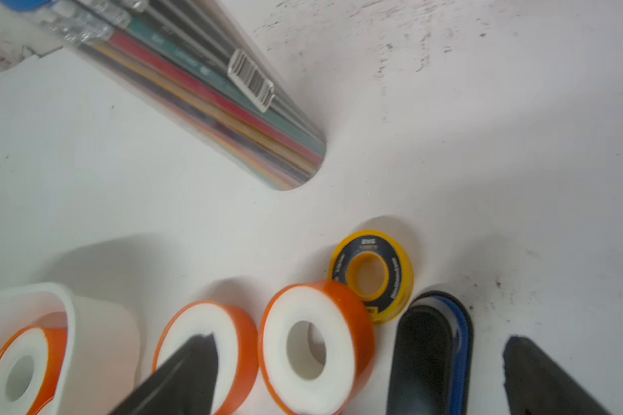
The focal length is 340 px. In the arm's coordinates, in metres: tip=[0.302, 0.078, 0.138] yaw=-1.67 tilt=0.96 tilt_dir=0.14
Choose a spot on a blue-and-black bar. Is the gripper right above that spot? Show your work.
Blue-and-black bar: pixel (430, 374)
Going straight down, the gripper lands at: (406, 350)
Error right in the image ≈ 0.010 m
Error up in the image ≈ -0.009 m
Image right, in the arm's axes = (cos(yaw), sin(yaw)) = (cos(-1.67), sin(-1.67)) = (-0.099, -0.995)
Image up, in the arm's axes = (-sin(yaw), cos(yaw)) = (0.995, -0.099)
Move = error right × image right + error up × image up = 0.010 × (-0.099, -0.995) + (-0.009) × (0.995, -0.099) = (-0.010, -0.009) m
New position = tip + move = (0.302, 0.078) + (-0.010, -0.009) = (0.292, 0.069) m
Distance to move = √((-0.010)² + (-0.009)²) = 0.013 m
Lined up (within 0.02 m)? 0.013 < 0.02, so yes
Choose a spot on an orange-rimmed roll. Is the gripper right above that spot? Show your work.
Orange-rimmed roll: pixel (308, 353)
Going straight down, the gripper lands at: (406, 350)
Error right in the image ≈ -0.074 m
Error up in the image ≈ -0.003 m
Image right, in the arm's axes = (cos(yaw), sin(yaw)) = (cos(-1.67), sin(-1.67)) = (-0.099, -0.995)
Image up, in the arm's axes = (-sin(yaw), cos(yaw)) = (0.995, -0.099)
Move = error right × image right + error up × image up = -0.074 × (-0.099, -0.995) + (-0.003) × (0.995, -0.099) = (0.004, 0.074) m
New position = tip + move = (0.302, 0.078) + (0.004, 0.074) = (0.306, 0.152) m
Distance to move = √(0.004² + 0.074²) = 0.074 m
Lined up (within 0.02 m)? 0.074 ≥ 0.02, so no
